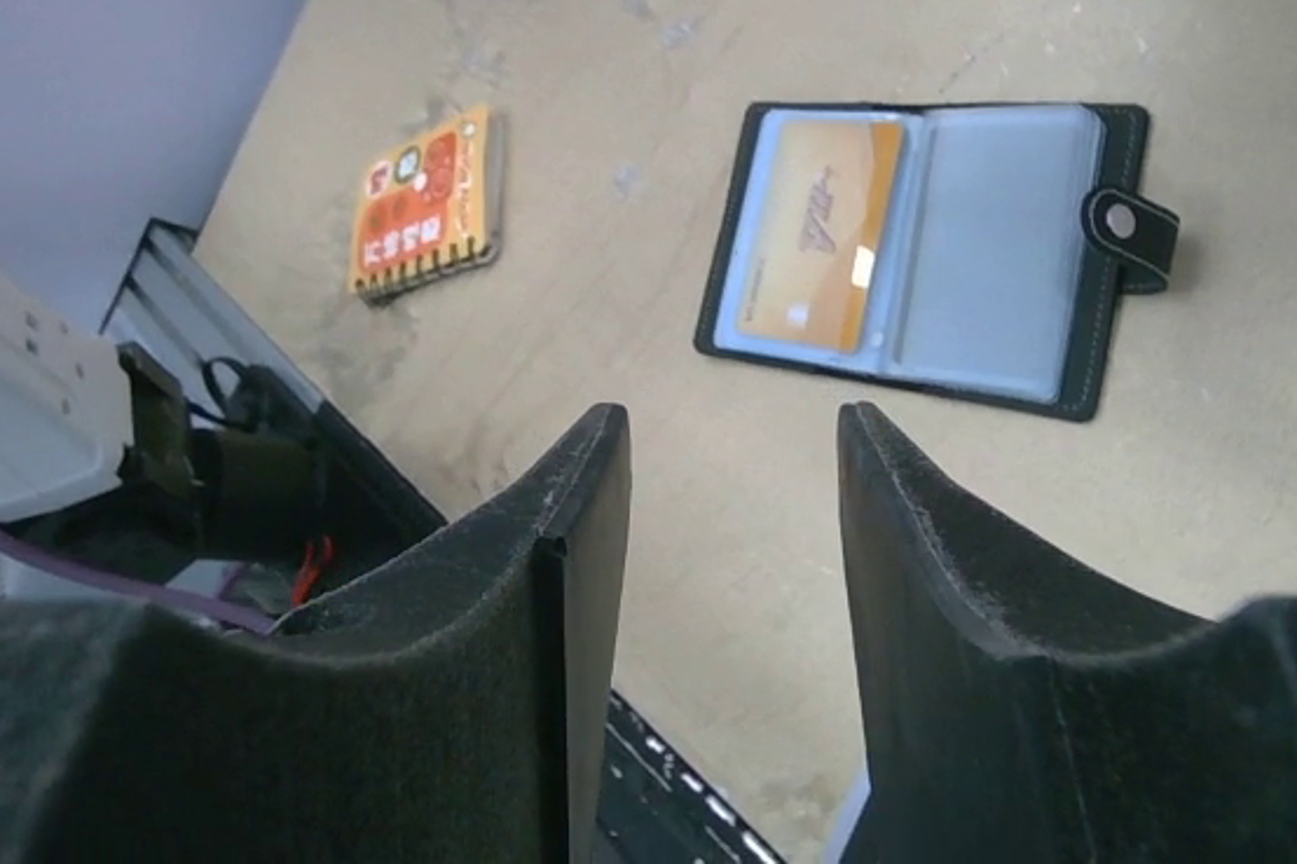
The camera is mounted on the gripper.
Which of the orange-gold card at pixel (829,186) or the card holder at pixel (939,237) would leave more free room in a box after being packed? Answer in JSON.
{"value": "the orange-gold card"}
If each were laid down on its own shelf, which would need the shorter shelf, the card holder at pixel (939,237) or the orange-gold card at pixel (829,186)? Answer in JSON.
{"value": "the orange-gold card"}
